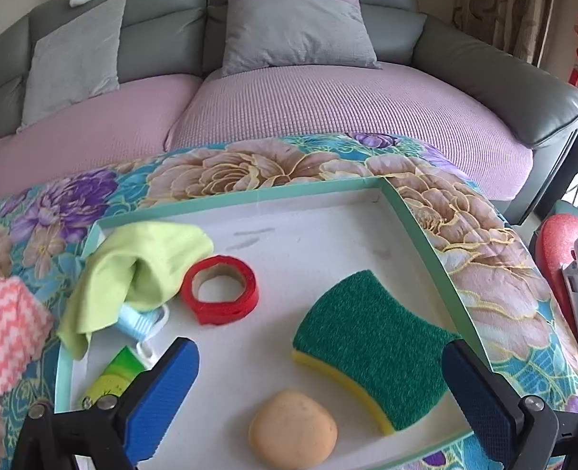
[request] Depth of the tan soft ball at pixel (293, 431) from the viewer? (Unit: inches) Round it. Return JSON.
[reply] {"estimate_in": 5}
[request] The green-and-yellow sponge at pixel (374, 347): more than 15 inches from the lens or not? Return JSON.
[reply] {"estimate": false}
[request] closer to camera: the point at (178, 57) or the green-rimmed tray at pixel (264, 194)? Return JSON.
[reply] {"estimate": "green-rimmed tray at pixel (264, 194)"}
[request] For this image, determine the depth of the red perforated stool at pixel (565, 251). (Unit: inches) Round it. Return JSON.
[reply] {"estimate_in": 10}
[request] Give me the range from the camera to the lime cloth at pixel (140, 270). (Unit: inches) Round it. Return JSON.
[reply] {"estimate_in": 7}
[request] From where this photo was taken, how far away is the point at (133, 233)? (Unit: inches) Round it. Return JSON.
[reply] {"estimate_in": 7}
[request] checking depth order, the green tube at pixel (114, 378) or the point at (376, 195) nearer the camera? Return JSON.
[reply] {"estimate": "green tube at pixel (114, 378)"}
